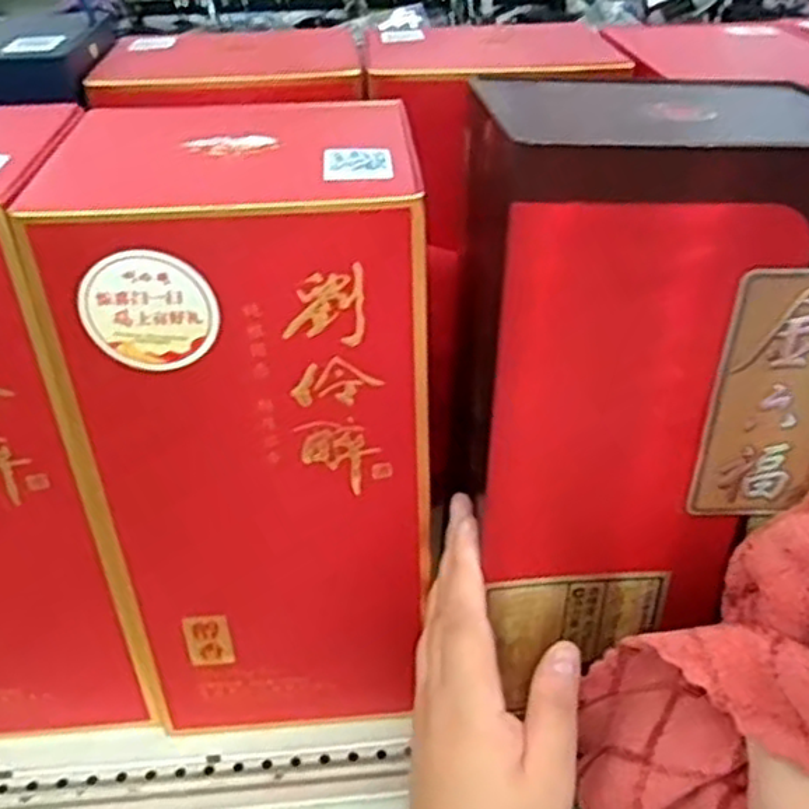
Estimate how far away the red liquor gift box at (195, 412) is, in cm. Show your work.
Edge pixels: (215, 106), (230, 726)
Actual size ≈ 30.6 cm
Apparent size = sqrt((230 - 215)^2 + (726 - 106)^2) = 620 px
Focal length ≈ 870 px
Depth = focal length * actual size / apparent size = 870 * 30.6 / 620 = 42.9 cm
